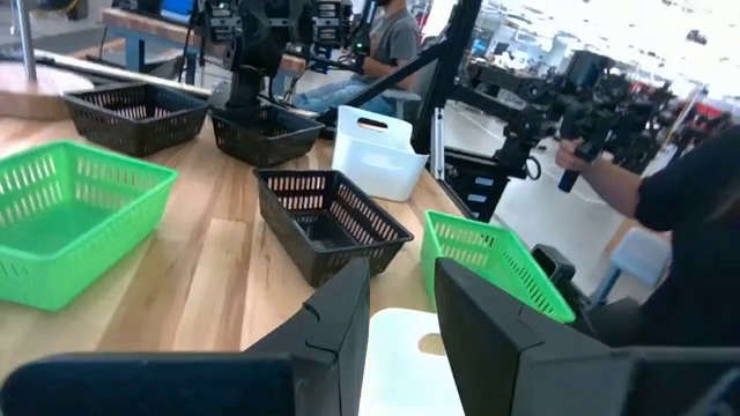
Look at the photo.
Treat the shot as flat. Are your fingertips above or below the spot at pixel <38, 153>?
below
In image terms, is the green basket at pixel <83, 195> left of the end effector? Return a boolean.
true
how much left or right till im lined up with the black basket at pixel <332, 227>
6.1 cm left
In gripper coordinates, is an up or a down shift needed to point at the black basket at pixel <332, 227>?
down
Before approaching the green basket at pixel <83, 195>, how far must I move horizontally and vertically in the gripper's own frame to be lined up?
28.5 cm left, 5.0 cm down
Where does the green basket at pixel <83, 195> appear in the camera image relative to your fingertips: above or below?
above
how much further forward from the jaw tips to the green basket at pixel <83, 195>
23.7 cm
